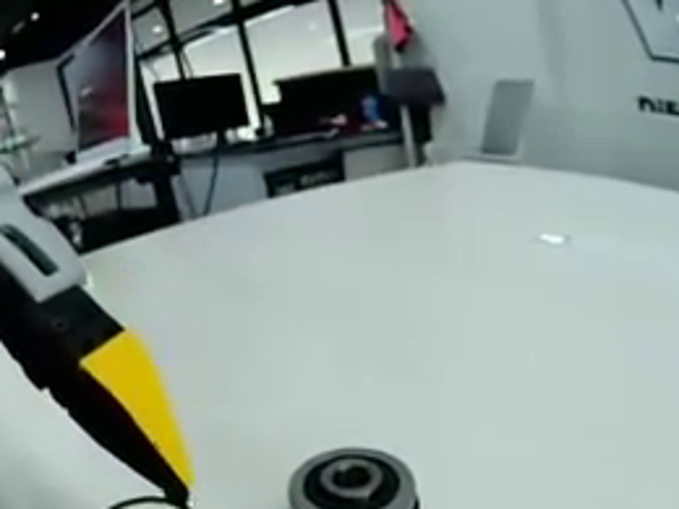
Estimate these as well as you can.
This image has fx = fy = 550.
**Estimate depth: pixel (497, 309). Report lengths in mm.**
355 millimeters.

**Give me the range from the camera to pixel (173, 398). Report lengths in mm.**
260 millimeters.

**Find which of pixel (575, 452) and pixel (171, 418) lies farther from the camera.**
Pixel (575, 452).

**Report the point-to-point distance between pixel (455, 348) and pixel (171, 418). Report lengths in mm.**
194 millimeters.

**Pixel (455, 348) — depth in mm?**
300 millimeters.

